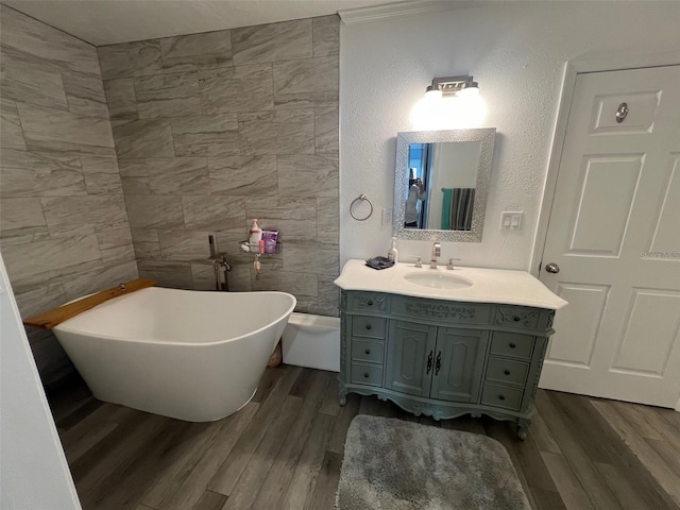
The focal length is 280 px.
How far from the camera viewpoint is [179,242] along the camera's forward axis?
2.39 metres

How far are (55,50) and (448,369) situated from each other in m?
3.24

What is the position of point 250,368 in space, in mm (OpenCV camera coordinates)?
(-534, 673, 1660)

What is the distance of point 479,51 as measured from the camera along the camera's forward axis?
163 cm

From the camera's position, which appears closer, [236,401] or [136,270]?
[236,401]

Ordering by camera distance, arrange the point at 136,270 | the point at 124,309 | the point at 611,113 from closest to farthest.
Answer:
the point at 611,113 < the point at 124,309 < the point at 136,270

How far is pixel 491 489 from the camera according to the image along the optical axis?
1334mm

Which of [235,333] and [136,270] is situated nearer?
[235,333]

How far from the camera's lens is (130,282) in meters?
2.36

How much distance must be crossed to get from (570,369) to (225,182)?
2824 mm

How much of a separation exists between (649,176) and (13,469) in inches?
114

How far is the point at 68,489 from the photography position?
862mm

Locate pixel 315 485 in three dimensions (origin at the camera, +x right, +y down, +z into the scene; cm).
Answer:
(-12, 112, 136)

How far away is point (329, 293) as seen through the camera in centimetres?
220

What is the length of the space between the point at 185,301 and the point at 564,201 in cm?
274

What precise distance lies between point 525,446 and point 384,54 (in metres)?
2.45

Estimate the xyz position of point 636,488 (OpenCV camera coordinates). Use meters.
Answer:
(1.44, 1.13, 1.35)

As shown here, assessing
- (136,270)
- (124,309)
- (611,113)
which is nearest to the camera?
(611,113)

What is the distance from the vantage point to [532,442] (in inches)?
62.4

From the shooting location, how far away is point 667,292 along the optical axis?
167cm

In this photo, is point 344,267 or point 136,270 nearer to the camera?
point 344,267

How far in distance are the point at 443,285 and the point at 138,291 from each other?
2.29 m

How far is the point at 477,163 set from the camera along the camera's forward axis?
1746mm
